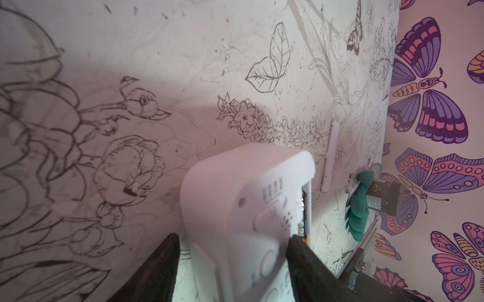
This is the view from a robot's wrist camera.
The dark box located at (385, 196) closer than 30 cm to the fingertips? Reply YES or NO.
NO.
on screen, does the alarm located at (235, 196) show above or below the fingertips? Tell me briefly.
In the frame, the alarm located at (235, 196) is above the fingertips.
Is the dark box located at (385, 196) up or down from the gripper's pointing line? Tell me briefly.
Move down.
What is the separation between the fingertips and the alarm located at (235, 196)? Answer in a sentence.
The alarm located at (235, 196) is located 0.045 m from the end effector's fingertips.
